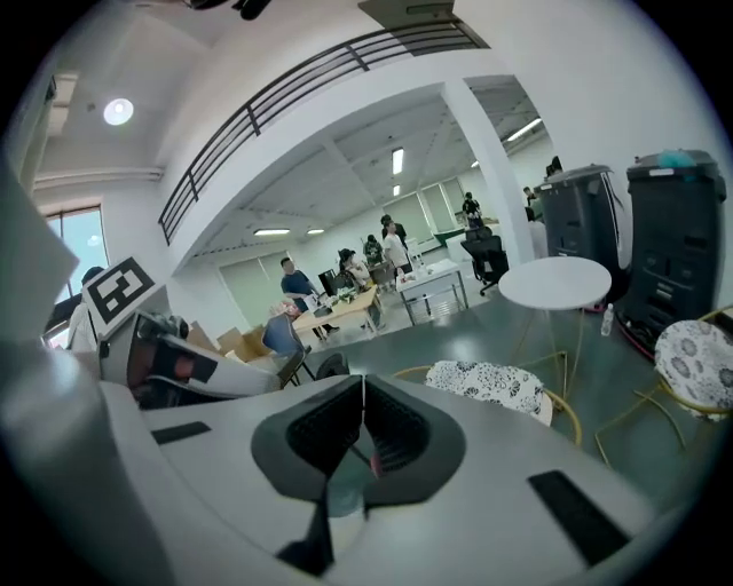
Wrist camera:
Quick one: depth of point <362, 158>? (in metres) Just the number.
2.54
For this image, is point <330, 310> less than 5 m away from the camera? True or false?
True
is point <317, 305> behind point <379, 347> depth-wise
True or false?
True
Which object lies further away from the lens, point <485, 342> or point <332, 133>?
point <332, 133>
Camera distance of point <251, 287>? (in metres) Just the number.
4.20
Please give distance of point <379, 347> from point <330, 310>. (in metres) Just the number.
0.79
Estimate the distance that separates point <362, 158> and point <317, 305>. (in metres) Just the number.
2.54
